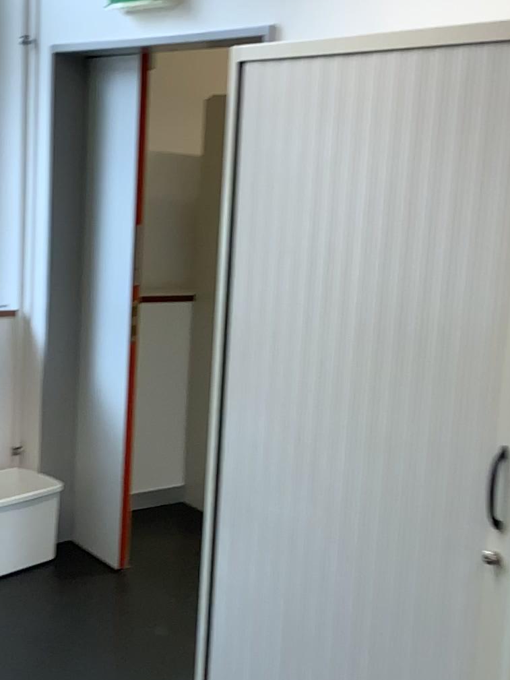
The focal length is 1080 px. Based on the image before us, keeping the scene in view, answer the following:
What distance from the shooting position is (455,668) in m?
2.01

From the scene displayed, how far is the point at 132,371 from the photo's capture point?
477cm

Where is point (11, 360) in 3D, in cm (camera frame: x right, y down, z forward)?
(-101, 9, 448)

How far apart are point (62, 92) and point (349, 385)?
8.07ft

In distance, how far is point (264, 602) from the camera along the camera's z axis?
2.54 metres

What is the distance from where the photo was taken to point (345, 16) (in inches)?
113

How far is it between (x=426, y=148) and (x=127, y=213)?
7.17 feet

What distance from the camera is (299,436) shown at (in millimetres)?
2395

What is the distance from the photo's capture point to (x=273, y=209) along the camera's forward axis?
2.43 metres

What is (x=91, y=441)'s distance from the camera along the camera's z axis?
168 inches

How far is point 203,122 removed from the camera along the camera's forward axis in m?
4.70

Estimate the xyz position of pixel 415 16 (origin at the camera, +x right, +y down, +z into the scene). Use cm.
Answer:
(40, -80, 267)

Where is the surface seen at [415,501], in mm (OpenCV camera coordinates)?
(311, 313, 2084)

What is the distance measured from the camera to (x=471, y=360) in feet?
6.40

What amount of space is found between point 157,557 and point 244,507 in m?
1.92
